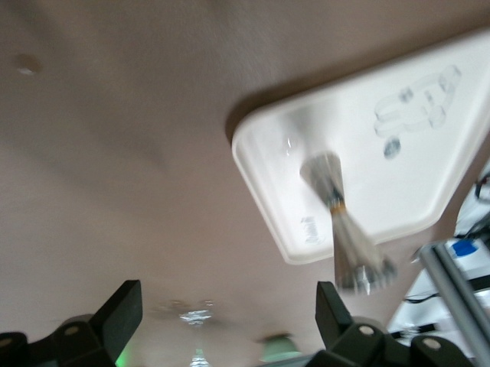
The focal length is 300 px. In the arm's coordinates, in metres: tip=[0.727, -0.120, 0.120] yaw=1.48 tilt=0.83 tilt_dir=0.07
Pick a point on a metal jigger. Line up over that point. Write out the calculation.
Metal jigger: pixel (363, 267)
Spot straight below the gripper: (205, 144)
Gap right in the image ≈ 0.097 m
Gap up in the image ≈ -0.034 m
Image right, in the arm's axes = (cos(yaw), sin(yaw)) = (cos(1.48), sin(1.48)) = (0.091, 0.996)
Image up, in the arm's axes = (-sin(yaw), cos(yaw)) = (-0.996, 0.091)
Move = gap right × image right + gap up × image up = 0.097 × (0.091, 0.996) + (-0.034) × (-0.996, 0.091) = (0.043, 0.094) m
New position = tip + move = (0.727, -0.120) + (0.043, 0.094) = (0.770, -0.026) m
Distance to move = √(0.043² + 0.094²) = 0.103 m
Lined up already (within 0.02 m)? 0.103 ≥ 0.02, so no
